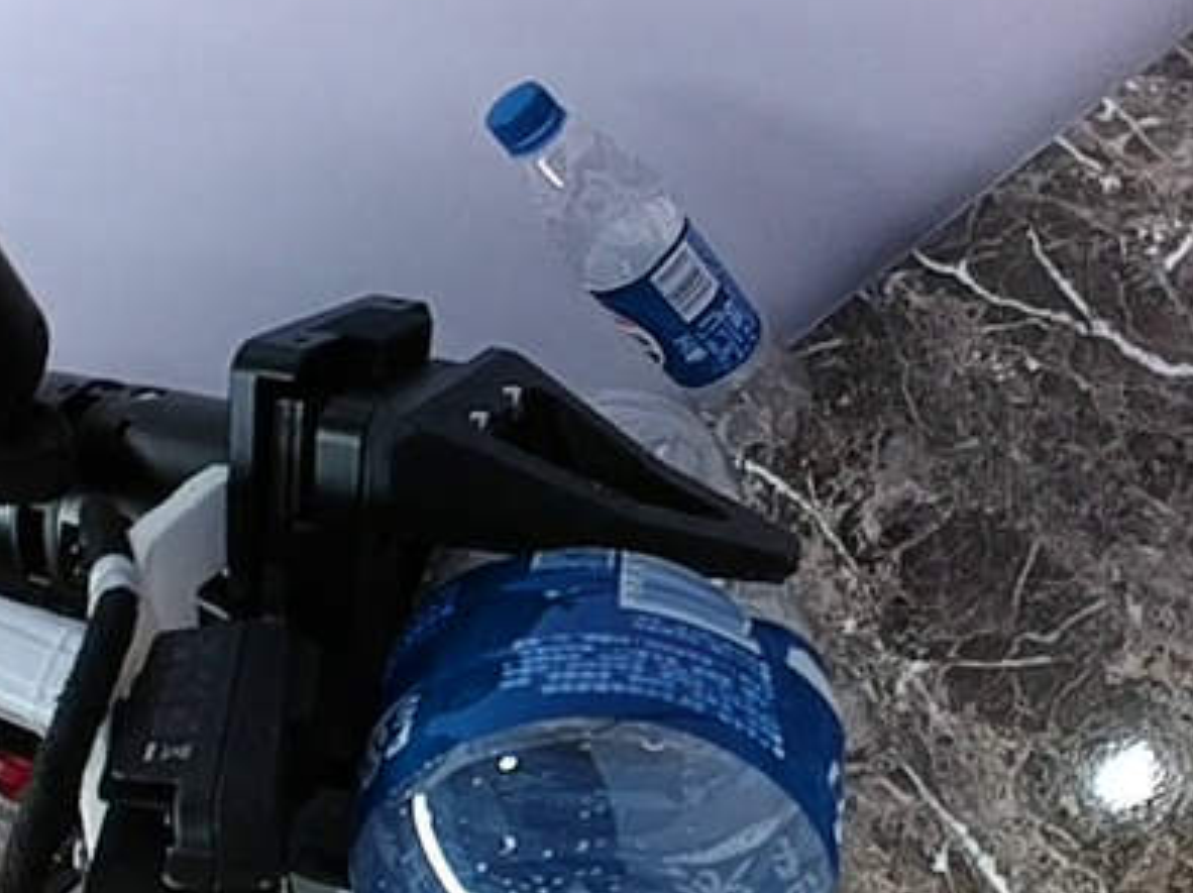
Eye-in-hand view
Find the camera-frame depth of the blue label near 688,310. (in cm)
47.1 cm
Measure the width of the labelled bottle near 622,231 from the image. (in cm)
5.4 cm
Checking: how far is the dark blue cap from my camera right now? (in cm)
40.5 cm
